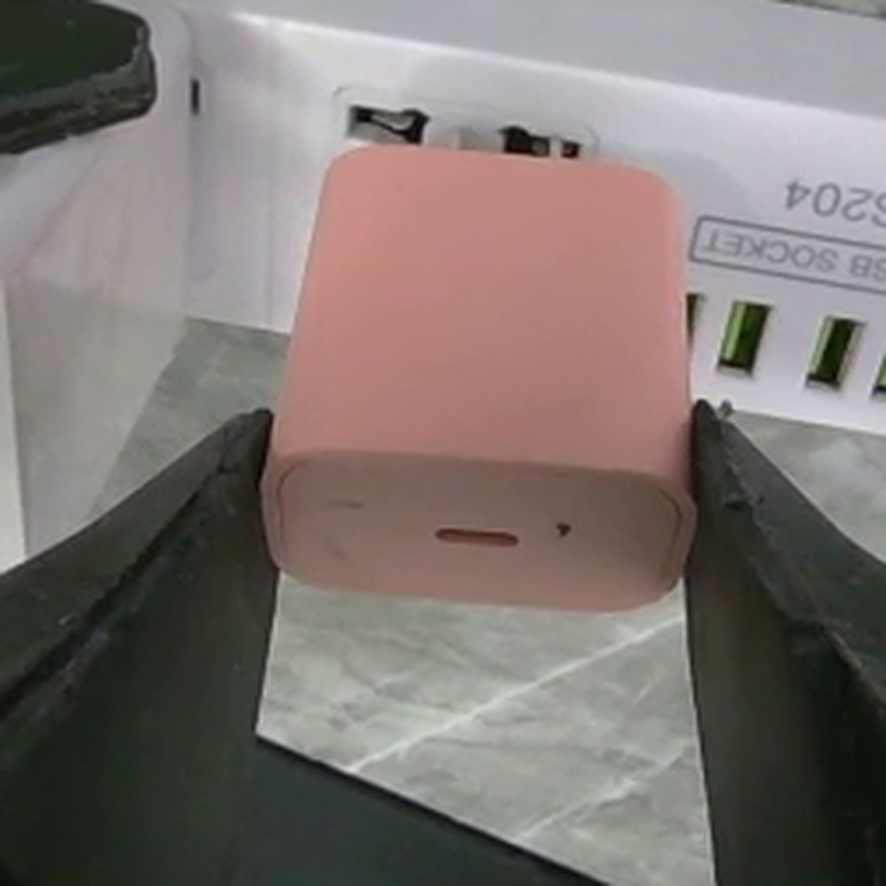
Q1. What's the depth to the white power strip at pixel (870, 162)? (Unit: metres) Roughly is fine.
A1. ~0.17 m.

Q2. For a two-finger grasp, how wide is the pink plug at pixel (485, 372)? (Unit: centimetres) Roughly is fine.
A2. ~4 cm.

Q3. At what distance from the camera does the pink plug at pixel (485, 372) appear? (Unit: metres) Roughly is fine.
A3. ~0.13 m.

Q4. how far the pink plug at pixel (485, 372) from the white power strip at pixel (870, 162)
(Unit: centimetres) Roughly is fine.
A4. ~6 cm.

